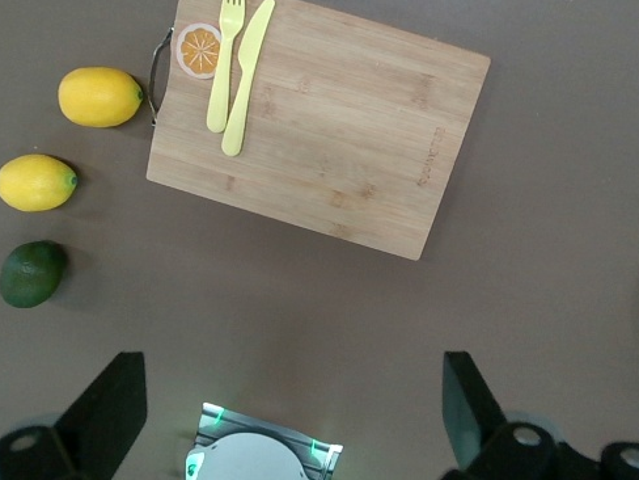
> Which is narrower when measured in real life, the dark green fruit at pixel (33, 266) or the orange at pixel (199, 40)?
orange
> Horizontal direction for moving the orange at pixel (199, 40) to the dark green fruit at pixel (33, 266)? (left/right)
left
> So in this shot, is the cutting board at pixel (363, 105) right or left of the dark green fruit at pixel (33, 266)?
right
> In this photo, which way must the orange at pixel (199, 40) travel vertically to reach the dark green fruit at pixel (33, 266): up or down?
down
> I need the image direction: is the cutting board at pixel (363, 105) up or down from the dark green fruit at pixel (33, 266) in this shot?
up
